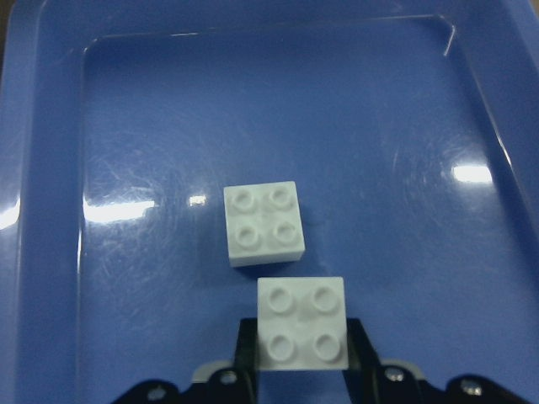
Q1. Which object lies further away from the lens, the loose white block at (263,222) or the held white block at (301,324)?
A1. the loose white block

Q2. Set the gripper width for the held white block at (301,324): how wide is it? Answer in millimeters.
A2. 32 mm

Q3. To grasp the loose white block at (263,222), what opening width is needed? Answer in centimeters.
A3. 3 cm

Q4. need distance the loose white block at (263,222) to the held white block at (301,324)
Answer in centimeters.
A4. 5 cm

